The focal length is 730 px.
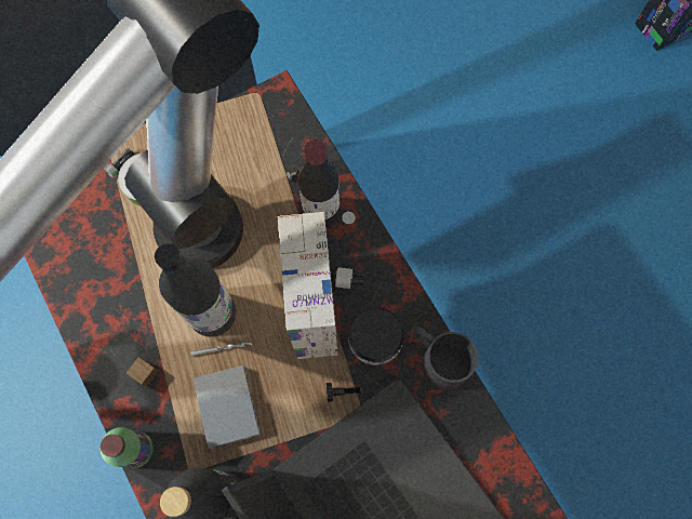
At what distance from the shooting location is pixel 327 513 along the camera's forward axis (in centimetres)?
105.4

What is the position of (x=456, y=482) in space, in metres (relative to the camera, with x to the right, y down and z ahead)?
(0.161, 0.325, 1.067)

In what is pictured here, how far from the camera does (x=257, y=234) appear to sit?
3.914ft

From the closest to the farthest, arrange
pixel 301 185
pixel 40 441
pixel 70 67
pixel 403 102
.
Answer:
1. pixel 301 185
2. pixel 70 67
3. pixel 40 441
4. pixel 403 102

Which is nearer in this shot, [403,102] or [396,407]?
[396,407]

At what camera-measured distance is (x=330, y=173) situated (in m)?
1.044

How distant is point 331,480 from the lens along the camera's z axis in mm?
1068

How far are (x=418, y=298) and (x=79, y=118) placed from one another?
2.010 ft

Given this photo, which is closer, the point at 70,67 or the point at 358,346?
the point at 358,346

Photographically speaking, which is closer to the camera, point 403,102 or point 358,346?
point 358,346

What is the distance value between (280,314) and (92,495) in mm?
1024

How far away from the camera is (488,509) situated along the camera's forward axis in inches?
41.57

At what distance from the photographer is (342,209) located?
120.7 cm

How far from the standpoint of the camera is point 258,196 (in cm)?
121.3

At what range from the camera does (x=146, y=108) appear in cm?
74.7

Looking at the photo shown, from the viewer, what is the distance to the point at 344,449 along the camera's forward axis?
42.58 inches

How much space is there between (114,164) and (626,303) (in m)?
1.423

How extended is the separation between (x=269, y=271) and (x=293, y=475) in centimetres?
31.6

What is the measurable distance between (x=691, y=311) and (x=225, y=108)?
142.0 cm

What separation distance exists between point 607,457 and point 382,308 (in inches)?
42.03

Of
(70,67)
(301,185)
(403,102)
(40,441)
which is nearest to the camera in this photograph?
(301,185)

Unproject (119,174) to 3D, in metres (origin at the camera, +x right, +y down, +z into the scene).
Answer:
(-0.368, -0.138, 1.189)

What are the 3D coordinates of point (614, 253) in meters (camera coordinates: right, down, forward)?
(0.750, -0.017, 2.043)
